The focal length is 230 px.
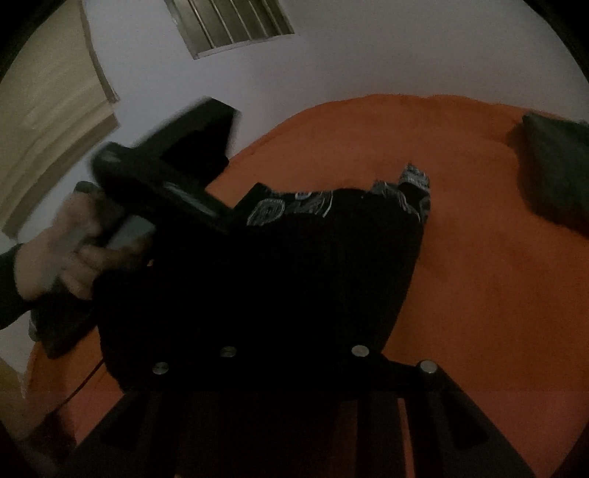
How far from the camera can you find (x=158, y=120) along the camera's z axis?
26.72 inches

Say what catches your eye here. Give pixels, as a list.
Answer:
- orange bedspread (459,257)
- dark green cushion (559,169)

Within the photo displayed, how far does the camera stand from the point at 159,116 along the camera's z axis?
673 mm
